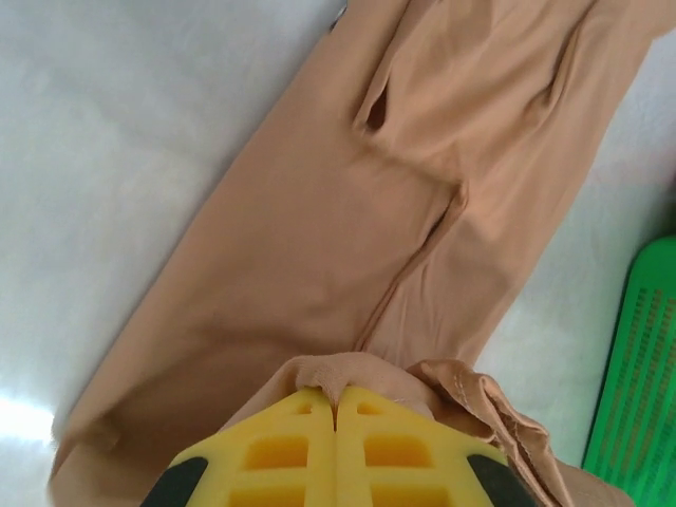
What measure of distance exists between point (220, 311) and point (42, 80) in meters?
0.10

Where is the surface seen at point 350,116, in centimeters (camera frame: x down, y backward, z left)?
(-6.2, -18.5, -0.8)

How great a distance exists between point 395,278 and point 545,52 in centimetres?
16.0

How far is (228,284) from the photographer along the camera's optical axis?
0.585ft

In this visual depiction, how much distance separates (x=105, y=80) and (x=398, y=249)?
0.15m

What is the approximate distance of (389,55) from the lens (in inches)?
7.30

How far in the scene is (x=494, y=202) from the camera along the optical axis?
0.26 meters

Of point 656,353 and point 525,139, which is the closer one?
point 525,139

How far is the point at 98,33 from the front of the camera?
13.0cm

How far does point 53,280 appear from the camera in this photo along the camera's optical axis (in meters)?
0.14

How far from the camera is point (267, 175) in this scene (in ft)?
0.57

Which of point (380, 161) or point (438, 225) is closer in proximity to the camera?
point (380, 161)

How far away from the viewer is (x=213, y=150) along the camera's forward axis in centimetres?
15.9

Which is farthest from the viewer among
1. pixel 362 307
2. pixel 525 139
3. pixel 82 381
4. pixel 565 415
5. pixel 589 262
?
pixel 565 415

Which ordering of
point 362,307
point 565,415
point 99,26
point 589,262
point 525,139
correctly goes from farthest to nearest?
point 565,415, point 589,262, point 525,139, point 362,307, point 99,26

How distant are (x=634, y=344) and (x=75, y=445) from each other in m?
0.45

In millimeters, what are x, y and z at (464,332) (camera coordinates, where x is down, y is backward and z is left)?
(51, -273, -87)

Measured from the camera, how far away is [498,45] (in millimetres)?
220

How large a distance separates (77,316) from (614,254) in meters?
0.41

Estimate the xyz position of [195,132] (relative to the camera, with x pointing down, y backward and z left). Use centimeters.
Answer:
(-4.5, -15.4, 5.1)

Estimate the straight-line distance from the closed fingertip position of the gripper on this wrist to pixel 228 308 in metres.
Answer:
0.10

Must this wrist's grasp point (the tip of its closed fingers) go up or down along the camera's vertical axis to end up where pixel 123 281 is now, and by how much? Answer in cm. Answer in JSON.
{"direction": "up", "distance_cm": 2.5}

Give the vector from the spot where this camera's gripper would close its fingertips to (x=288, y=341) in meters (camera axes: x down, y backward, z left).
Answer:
(0.007, -0.110, 0.022)

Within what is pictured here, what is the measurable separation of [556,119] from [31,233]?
0.28 m

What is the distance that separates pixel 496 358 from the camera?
0.31 m

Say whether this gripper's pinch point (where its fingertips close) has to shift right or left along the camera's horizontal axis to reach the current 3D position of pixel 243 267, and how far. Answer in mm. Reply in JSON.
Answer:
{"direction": "left", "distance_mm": 39}

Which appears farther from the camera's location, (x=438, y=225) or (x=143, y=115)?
(x=438, y=225)
